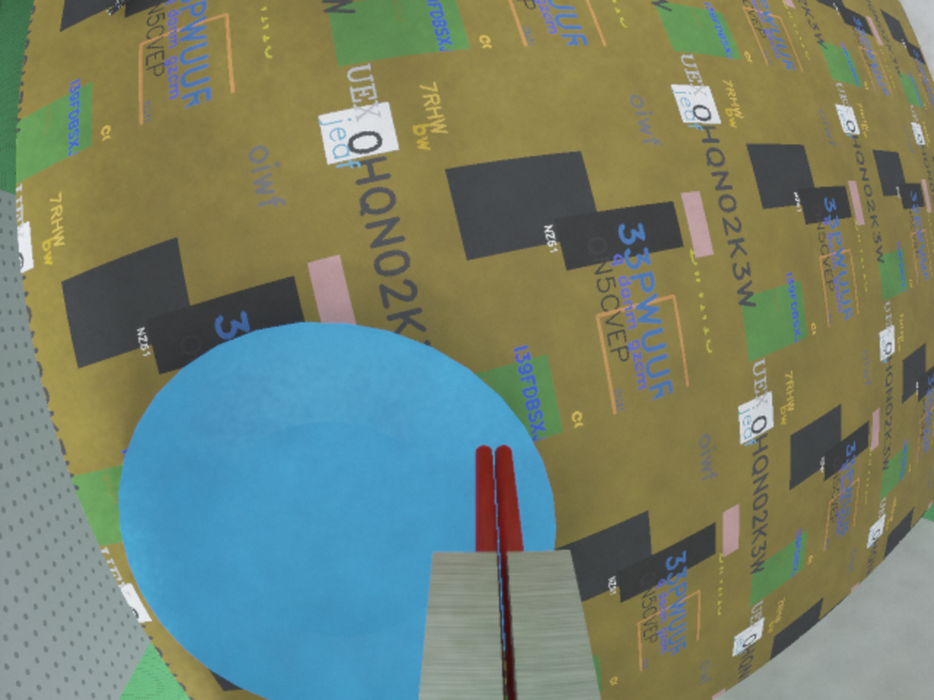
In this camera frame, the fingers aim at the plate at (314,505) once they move down.
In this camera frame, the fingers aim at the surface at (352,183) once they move up.
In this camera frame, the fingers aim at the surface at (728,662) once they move down.
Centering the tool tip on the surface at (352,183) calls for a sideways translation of 0.070 metres to the left.
